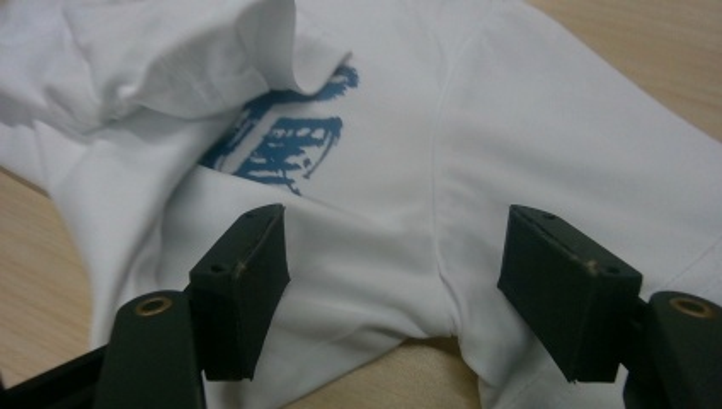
larger camera distance the shirt located at 513,111 or the point at 63,338 - The shirt located at 513,111.
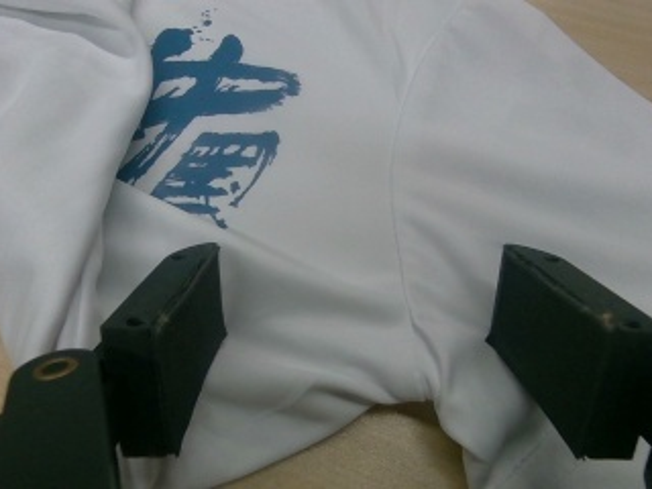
larger camera distance the white cloth located at 457,184 or the point at 502,115 - The point at 502,115.
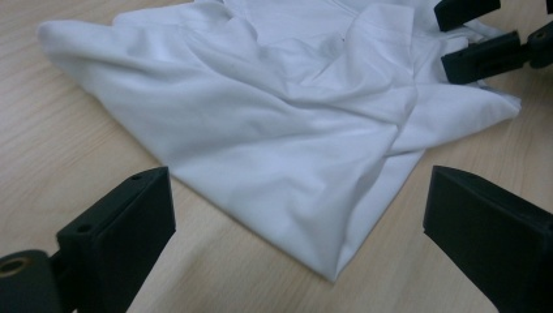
larger camera distance the point at 415,193 or the point at 459,288 - The point at 415,193.
